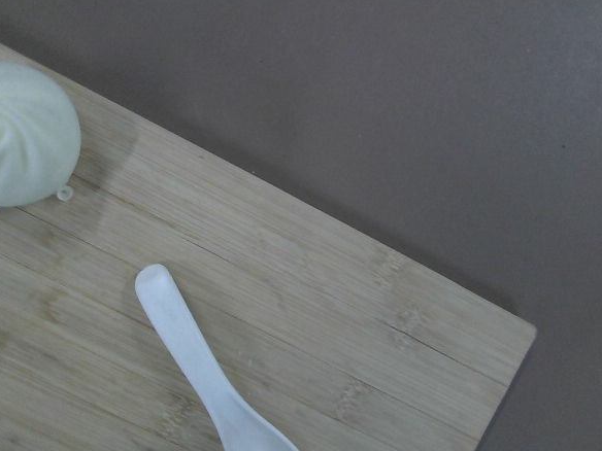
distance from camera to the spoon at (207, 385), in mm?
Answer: 210 mm
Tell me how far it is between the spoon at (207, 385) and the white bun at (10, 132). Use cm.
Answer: 13.0 cm
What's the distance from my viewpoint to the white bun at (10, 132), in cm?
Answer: 17.7 cm
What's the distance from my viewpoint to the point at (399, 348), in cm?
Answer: 23.7 cm
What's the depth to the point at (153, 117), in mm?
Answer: 232 mm
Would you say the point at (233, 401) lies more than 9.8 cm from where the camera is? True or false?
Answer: true
